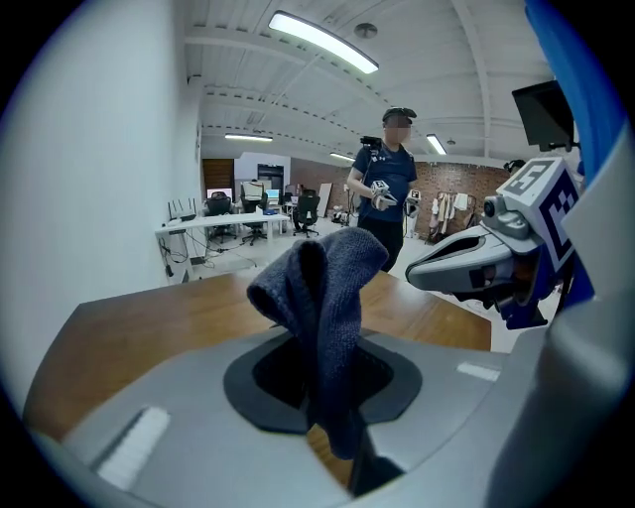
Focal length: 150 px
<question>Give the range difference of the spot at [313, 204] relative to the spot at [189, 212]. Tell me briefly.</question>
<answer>My estimate is 7.1 feet.</answer>
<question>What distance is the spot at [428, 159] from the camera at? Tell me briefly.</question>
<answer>Maybe 12.3 feet.</answer>
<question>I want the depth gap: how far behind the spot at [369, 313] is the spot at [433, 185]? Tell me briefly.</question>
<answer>I'd say 11.4 feet.</answer>
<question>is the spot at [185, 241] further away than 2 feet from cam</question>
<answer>yes</answer>
